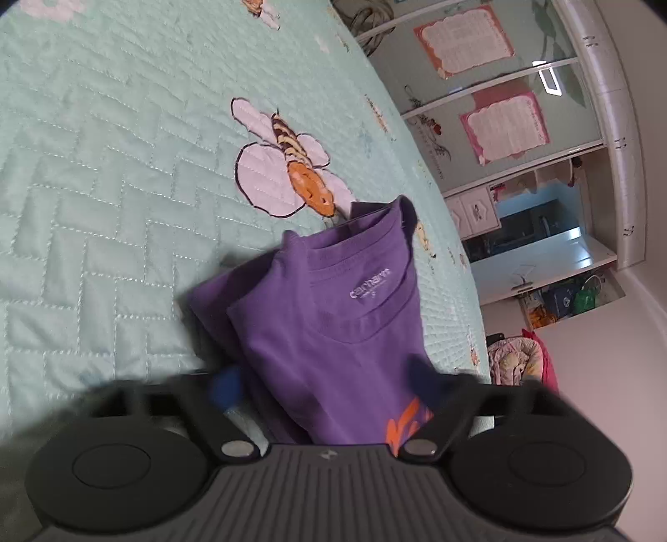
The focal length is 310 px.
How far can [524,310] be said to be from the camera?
2558 millimetres

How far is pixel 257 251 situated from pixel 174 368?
90mm

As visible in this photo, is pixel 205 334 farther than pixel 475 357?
No

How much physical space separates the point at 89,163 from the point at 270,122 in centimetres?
17.1

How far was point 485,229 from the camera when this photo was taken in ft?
7.578

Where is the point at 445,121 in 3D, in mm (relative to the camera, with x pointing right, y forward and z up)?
(838, 1911, 1163)

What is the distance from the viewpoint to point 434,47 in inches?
63.06

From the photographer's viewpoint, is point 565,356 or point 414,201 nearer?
point 414,201

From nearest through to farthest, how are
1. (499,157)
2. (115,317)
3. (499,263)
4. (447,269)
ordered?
(115,317) → (447,269) → (499,157) → (499,263)

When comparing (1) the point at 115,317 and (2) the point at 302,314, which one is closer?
(1) the point at 115,317

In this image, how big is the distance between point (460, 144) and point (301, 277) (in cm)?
230.3

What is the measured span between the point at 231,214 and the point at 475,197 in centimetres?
242.3

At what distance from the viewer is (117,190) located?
10.6 cm

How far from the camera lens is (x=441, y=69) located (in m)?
1.691

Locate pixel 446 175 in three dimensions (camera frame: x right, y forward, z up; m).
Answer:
(0.891, 2.149, 0.815)

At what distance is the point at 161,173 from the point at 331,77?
0.450m

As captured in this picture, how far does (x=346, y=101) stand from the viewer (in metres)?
0.476

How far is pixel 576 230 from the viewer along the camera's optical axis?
2.596m

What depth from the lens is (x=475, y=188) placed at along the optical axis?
7.024 feet

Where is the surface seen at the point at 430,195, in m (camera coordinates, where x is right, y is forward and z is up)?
(0.350, 1.010, 0.304)

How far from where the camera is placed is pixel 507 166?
1.966m

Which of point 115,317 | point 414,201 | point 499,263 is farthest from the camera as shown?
point 499,263

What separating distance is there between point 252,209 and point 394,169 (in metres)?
0.511
